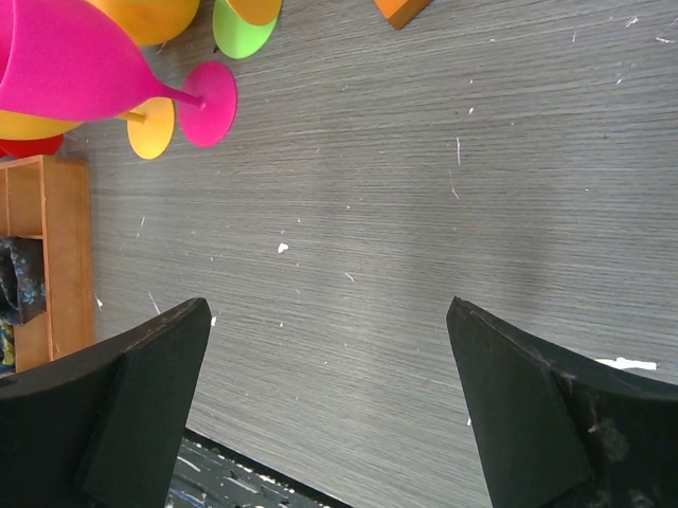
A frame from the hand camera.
Relative to the camera, the point at <292, 57> sits at a depth of 12.6 inches.
Of the point at <385, 378> and the point at <578, 428>, the one in front from the camera's view is the point at <578, 428>.
The point at <284, 78> is at a depth of 12.8 inches.
The depth of the point at <42, 395> is 2.6 inches.
From the viewpoint of this photo, the point at <45, 189> is 17.2 inches away.
The image puts the point at <103, 370> at a depth of 3.3 inches.
